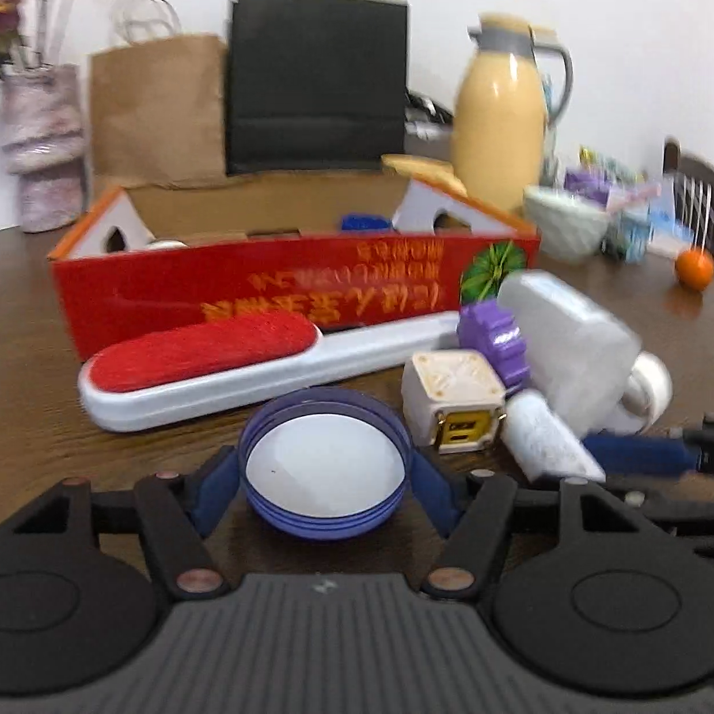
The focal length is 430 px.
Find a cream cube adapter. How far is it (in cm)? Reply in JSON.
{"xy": [451, 398], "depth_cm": 18.0}
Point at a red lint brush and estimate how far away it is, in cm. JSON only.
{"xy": [215, 352], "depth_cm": 20.6}
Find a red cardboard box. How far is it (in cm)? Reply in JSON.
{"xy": [272, 288], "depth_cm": 24.2}
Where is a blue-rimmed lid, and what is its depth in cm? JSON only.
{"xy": [324, 473], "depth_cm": 14.5}
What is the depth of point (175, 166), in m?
0.546
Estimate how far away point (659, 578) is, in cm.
4.7
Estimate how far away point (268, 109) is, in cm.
51.4
